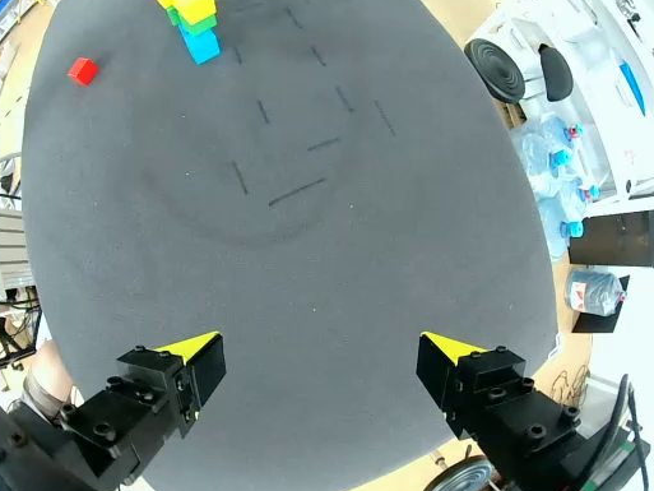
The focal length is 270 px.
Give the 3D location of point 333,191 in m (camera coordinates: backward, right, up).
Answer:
(-0.250, 0.006, 0.050)

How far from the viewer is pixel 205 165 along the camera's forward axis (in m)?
0.24

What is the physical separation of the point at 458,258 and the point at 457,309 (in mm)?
56

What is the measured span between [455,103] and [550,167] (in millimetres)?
786

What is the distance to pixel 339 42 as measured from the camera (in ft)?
0.83

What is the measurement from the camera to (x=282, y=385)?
0.24m

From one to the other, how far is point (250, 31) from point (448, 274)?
366 millimetres

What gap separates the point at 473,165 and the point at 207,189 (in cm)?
28.8

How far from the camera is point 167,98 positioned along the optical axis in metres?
0.23

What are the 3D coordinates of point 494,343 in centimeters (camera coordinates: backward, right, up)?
(-27.3, 20.7, -12.3)

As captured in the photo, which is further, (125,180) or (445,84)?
(445,84)

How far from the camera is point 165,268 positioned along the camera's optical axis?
23.0 cm

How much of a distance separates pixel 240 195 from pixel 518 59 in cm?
152.1

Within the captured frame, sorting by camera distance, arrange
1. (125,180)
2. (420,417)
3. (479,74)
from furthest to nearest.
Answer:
(479,74) → (420,417) → (125,180)

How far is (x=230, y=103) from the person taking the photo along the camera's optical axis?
0.24m

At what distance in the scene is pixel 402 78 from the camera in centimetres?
26.0

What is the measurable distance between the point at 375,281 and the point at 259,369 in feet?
0.47

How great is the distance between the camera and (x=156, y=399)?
0.06m

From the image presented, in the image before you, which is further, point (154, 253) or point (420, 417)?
point (420, 417)

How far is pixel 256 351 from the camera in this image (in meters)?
0.24

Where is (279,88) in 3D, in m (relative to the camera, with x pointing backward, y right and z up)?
(-0.244, -0.050, 0.163)

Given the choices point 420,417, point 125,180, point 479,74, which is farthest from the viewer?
point 479,74
